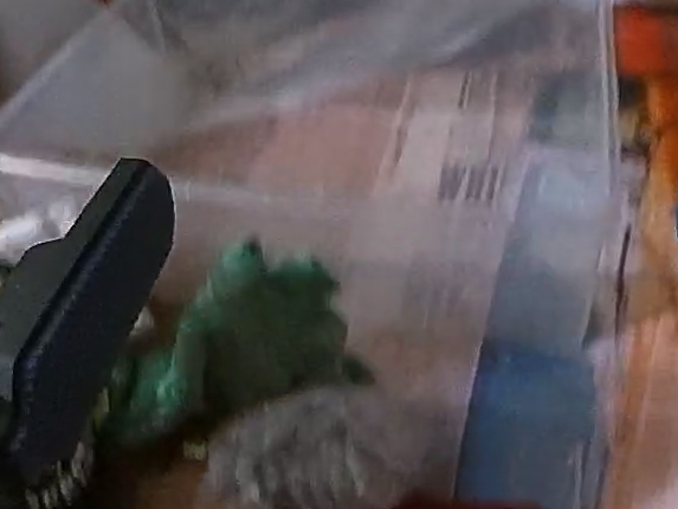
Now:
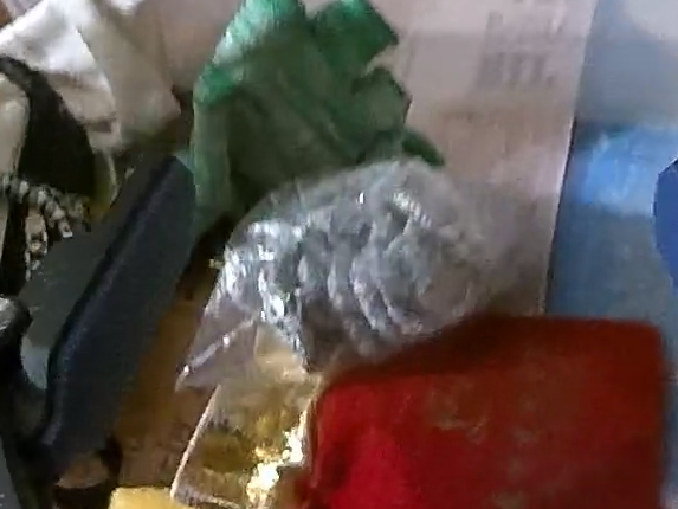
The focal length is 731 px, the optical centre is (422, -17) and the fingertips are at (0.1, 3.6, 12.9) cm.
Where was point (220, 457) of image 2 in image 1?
out of view
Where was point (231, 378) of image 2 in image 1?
out of view
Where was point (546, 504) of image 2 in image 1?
out of view
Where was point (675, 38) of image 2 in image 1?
[571, 272]
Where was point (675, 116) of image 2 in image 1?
[567, 339]
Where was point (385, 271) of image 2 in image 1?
[331, 466]
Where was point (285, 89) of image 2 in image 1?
[250, 324]
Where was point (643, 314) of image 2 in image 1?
[533, 501]
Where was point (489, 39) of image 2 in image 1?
[413, 272]
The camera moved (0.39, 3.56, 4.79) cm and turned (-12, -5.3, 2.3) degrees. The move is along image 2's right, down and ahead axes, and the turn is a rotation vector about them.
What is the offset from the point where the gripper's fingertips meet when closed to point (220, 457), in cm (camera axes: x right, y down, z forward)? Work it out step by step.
Same point in image 1: out of view, so can't triangulate
Depth by eye: about 11.8 cm
Right of the camera: about -4.0 cm
Down from the camera: about 9.3 cm
Offset = (right, down, depth) - fingertips = (-4.0, 9.3, 11.8) - (0.1, 3.6, 12.9) = (-4.1, 5.7, -1.1) cm
Between the fingers? no
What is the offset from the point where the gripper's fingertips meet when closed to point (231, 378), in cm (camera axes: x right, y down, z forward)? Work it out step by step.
Same point in image 1: out of view, so can't triangulate
Depth by eye: about 13.4 cm
Right of the camera: about -4.0 cm
Down from the camera: about 8.3 cm
Offset = (right, down, depth) - fingertips = (-4.0, 8.3, 13.4) - (0.1, 3.6, 12.9) = (-4.1, 4.7, 0.5) cm
Between the fingers? no
